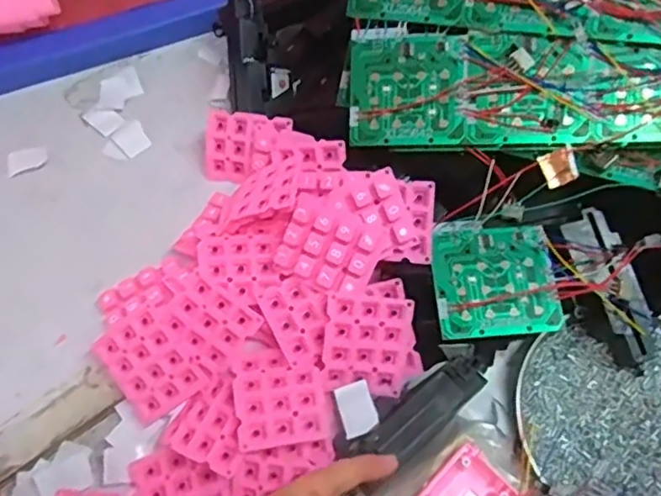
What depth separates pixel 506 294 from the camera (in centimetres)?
36.2

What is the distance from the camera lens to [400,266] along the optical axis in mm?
373

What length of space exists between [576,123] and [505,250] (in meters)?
0.086

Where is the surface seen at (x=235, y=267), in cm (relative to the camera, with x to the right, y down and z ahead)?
(-5.9, 1.2, 37.5)

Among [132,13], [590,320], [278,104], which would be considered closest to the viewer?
[590,320]

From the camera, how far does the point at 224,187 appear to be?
43.8 centimetres

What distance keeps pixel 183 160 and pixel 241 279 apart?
0.123 m

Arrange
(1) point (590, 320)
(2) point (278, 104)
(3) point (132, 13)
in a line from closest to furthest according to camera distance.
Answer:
(1) point (590, 320) → (2) point (278, 104) → (3) point (132, 13)

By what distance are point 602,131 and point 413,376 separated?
0.184 metres

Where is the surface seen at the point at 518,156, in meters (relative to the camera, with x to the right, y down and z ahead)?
(0.117, -0.057, 0.376)

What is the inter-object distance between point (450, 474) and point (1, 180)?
369mm

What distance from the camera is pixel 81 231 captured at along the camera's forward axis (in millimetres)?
432

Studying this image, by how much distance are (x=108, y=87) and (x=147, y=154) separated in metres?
0.073

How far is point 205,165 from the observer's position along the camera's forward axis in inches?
17.10

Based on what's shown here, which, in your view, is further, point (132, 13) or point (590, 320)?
point (132, 13)

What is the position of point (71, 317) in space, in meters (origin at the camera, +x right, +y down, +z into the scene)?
(-0.172, 0.046, 0.401)

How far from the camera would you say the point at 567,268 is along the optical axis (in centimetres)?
36.5

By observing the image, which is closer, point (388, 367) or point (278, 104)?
point (388, 367)

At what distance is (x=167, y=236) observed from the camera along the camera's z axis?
42.8 centimetres

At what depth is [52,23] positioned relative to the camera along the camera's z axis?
0.462m

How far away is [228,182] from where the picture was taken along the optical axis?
0.438 m

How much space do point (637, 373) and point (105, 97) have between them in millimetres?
421
